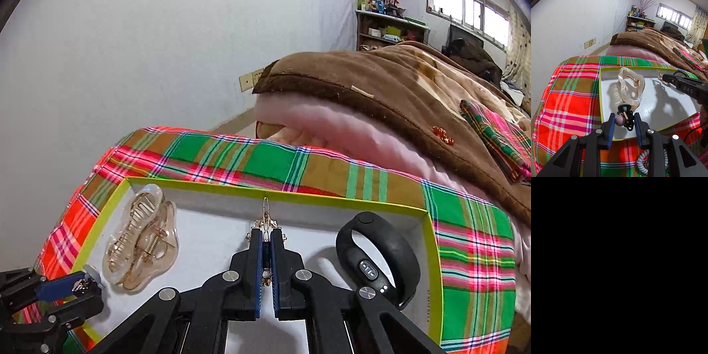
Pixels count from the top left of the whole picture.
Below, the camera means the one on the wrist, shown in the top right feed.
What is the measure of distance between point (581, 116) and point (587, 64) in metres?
0.162

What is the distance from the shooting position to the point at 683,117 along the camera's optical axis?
153 millimetres

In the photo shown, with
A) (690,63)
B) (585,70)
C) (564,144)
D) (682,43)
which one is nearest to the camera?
(564,144)

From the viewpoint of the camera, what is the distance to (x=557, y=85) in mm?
176

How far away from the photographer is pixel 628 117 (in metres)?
0.111

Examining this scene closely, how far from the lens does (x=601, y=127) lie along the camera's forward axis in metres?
0.086

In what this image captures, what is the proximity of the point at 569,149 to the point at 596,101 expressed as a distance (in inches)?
4.63

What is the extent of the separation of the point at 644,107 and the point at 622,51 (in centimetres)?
33.9

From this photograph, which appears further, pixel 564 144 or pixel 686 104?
pixel 686 104

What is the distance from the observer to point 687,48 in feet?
3.528

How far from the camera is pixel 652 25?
1538 millimetres

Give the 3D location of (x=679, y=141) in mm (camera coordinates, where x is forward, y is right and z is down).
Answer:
(51, 55, 48)

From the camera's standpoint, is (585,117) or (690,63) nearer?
(585,117)

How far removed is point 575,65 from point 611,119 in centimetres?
21.8

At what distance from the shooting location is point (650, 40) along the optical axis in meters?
0.431

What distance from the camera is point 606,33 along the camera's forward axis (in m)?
1.223

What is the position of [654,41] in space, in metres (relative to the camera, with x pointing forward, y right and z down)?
(0.459, 0.226, -0.321)
